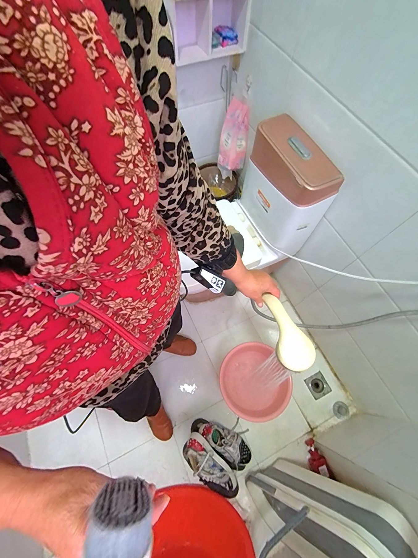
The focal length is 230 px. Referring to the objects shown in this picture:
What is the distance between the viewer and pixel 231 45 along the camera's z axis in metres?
0.921

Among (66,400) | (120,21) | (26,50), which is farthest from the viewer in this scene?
(66,400)

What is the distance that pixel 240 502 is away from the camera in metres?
1.003

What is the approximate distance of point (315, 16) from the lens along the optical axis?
74.8 centimetres

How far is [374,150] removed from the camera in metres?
0.620

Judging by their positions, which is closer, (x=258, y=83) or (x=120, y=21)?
(x=120, y=21)

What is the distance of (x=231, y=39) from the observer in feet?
3.011

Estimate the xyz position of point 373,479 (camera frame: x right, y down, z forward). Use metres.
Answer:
(0.511, 0.620, 0.708)

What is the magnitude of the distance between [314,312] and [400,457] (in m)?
0.584

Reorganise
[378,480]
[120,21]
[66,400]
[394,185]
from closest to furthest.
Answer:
[120,21], [66,400], [394,185], [378,480]

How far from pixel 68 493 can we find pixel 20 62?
1.070ft

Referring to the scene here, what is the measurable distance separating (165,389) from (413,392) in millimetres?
1007

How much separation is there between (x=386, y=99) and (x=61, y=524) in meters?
0.932

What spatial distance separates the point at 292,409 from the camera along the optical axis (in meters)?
1.151

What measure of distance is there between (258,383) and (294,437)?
287mm

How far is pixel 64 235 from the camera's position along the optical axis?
10.7 cm

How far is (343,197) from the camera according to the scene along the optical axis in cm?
78.1

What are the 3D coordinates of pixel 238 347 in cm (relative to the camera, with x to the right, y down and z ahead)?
(15.1, 34.6, 115.4)

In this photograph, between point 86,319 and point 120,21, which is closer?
point 120,21

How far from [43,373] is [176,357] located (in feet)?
3.593

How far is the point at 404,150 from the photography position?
55.7 cm

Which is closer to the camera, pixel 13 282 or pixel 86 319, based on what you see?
pixel 13 282

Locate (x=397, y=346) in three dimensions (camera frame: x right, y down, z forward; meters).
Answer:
(0.638, 0.230, 0.773)
